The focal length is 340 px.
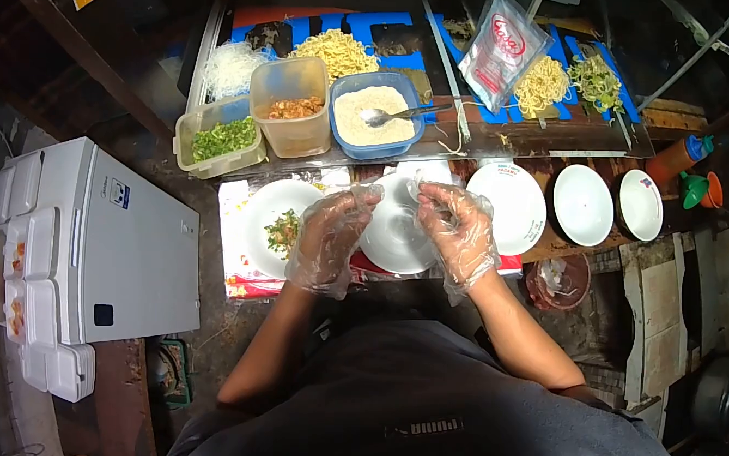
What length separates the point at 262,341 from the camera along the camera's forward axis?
1.216 ft

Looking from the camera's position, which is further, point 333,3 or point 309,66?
point 333,3

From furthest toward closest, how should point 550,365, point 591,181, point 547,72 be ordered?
point 591,181 > point 547,72 > point 550,365

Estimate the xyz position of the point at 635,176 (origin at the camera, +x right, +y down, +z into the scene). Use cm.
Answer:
(61.7, -10.3, 57.1)

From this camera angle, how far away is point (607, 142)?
0.492 m

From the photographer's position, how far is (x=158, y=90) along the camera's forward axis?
36.5 cm

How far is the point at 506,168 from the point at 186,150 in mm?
520

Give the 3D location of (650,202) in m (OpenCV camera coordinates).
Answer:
(0.661, -0.046, 0.564)

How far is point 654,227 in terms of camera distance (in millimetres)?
554

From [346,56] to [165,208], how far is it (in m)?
1.030

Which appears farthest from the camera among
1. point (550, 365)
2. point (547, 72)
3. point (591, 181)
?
point (591, 181)

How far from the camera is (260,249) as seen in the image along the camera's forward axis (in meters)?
0.547

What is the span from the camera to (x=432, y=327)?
42.1 cm

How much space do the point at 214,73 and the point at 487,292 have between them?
509mm

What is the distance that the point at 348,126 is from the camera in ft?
1.460

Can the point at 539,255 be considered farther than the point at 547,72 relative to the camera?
Yes

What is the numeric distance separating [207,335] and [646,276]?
1.794m

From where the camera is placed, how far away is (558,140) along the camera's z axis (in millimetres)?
488

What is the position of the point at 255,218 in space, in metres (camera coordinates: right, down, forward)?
(-0.185, -0.015, 0.553)

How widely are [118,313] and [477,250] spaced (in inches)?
38.17

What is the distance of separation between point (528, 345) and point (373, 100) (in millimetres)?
387

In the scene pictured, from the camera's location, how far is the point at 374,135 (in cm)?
44.3
